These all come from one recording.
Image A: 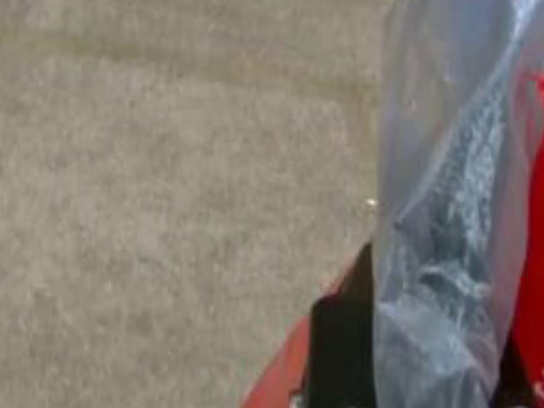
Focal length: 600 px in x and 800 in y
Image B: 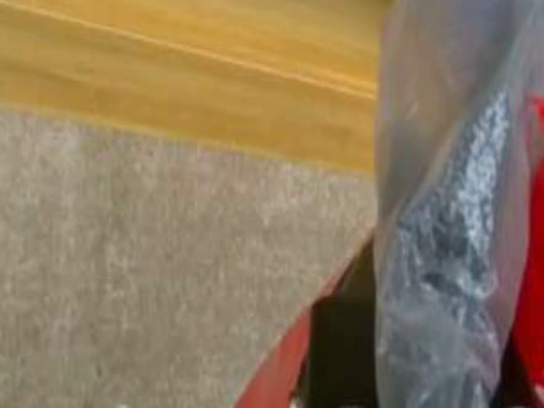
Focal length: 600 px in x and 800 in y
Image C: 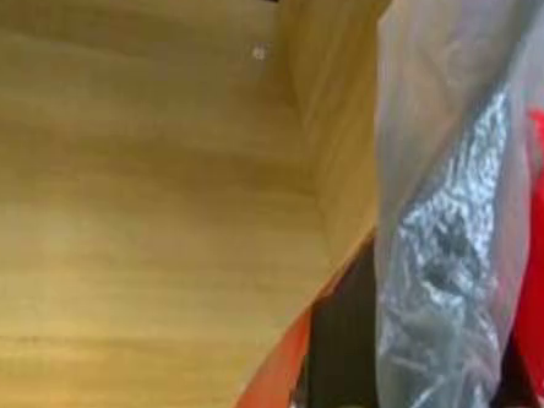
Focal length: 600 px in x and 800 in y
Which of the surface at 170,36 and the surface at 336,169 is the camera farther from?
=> surface at 170,36
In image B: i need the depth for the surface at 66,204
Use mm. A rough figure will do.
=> 568
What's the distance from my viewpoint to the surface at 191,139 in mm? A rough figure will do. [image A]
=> 728
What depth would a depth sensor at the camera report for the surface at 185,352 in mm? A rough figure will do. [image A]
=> 569
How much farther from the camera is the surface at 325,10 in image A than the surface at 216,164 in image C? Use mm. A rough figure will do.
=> 402
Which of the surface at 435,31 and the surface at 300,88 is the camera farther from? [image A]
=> surface at 300,88
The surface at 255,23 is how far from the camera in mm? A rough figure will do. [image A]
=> 884
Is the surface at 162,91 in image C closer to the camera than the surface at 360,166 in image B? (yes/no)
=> yes
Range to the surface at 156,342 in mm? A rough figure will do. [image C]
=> 438
